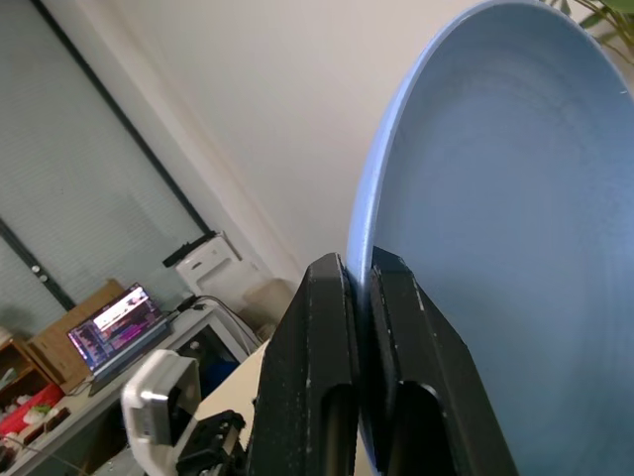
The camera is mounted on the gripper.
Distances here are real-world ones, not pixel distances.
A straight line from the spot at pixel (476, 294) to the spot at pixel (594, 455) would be 82 mm long.
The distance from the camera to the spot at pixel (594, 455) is 148 mm.
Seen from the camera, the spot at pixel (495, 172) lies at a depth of 148 mm.
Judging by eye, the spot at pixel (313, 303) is 71 mm from the camera.
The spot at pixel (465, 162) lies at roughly 138 mm from the camera.
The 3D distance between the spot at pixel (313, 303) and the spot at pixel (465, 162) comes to 94 mm.
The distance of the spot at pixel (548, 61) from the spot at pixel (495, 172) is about 49 mm.
